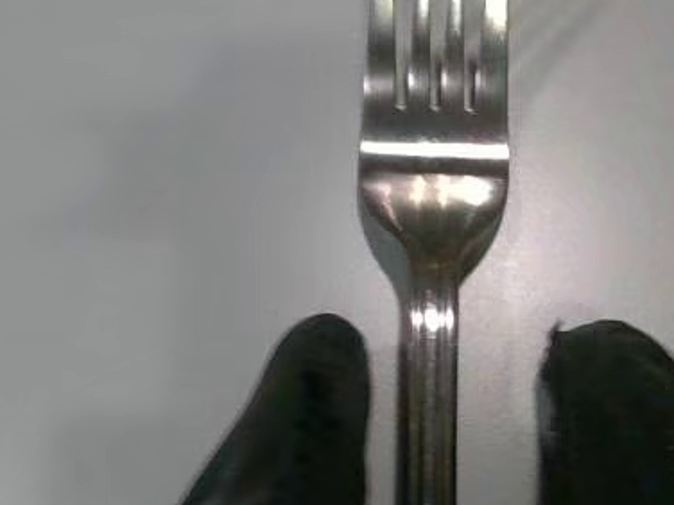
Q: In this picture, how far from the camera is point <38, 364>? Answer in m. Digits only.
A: 0.112
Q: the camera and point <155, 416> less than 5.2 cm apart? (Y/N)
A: N.
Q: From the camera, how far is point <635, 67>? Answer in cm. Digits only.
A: 11.7
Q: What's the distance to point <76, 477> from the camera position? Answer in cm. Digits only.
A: 10.6
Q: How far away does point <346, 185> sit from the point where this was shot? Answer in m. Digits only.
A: 0.113
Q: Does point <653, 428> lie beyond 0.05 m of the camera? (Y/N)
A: Y.
